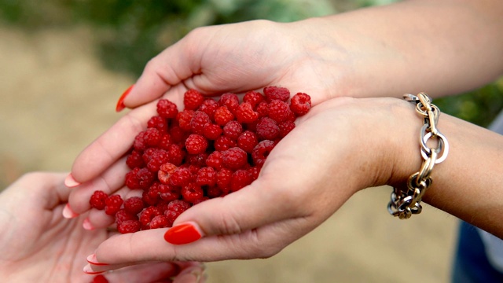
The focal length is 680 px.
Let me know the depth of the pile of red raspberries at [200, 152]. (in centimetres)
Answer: 33.8 centimetres
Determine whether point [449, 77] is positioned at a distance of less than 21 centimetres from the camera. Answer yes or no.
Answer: No
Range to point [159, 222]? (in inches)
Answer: 12.0 inches
